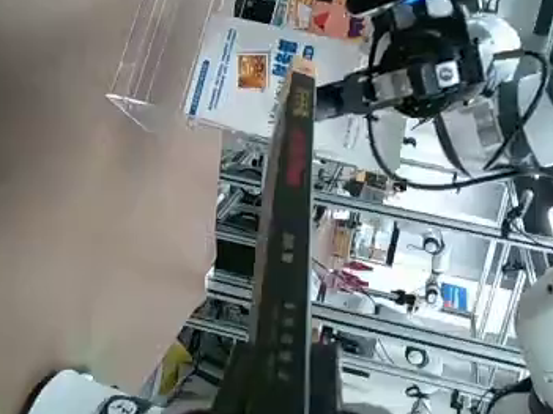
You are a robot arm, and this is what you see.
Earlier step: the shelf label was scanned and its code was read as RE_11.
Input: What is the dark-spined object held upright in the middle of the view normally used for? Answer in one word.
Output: Reading
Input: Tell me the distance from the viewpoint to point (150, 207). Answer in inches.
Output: I'd estimate 42.7 inches.
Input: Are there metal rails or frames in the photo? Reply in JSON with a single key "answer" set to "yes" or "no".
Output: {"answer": "yes"}
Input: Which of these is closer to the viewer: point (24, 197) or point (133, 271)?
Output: Point (24, 197), by the look of it.
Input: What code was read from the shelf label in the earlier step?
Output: The shelf label's code was read as RE_11.
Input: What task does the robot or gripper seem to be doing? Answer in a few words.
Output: Handling a book
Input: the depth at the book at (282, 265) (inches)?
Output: Roughly 6.1 inches.
